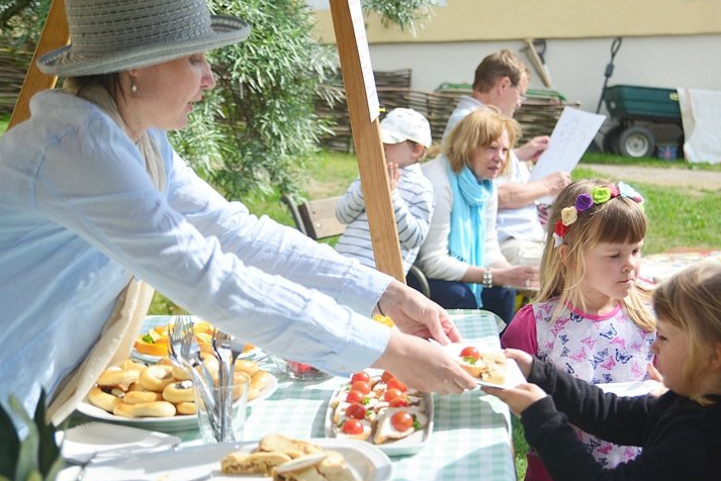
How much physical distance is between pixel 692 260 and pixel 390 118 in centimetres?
183

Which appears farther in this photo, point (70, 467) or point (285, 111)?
point (285, 111)

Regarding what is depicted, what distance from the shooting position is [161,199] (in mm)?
1728

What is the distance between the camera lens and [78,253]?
1851 millimetres

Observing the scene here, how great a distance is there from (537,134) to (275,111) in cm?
842

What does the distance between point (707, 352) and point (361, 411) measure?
0.73 meters

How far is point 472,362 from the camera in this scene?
2.11m

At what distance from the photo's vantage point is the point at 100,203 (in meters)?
1.69

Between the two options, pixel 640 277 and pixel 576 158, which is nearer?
pixel 640 277

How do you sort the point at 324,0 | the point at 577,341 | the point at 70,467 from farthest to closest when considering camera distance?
the point at 324,0 → the point at 577,341 → the point at 70,467

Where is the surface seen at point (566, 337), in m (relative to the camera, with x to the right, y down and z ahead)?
(0.60, 0.28, 2.78)

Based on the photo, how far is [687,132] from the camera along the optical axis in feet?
43.2

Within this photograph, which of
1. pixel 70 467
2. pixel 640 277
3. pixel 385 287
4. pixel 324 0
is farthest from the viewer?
pixel 324 0

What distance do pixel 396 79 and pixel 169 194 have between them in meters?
11.8

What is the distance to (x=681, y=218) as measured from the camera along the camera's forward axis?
937 cm

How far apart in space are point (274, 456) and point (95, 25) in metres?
0.91

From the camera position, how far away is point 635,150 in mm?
13226

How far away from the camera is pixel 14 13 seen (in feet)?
14.4

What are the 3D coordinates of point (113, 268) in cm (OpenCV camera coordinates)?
(-48, 5, 189)

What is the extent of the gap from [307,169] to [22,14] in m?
1.96

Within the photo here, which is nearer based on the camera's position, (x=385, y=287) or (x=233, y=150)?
(x=385, y=287)

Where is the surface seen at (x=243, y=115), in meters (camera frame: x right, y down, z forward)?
(-0.61, -0.64, 4.95)

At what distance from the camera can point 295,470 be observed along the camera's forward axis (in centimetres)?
163
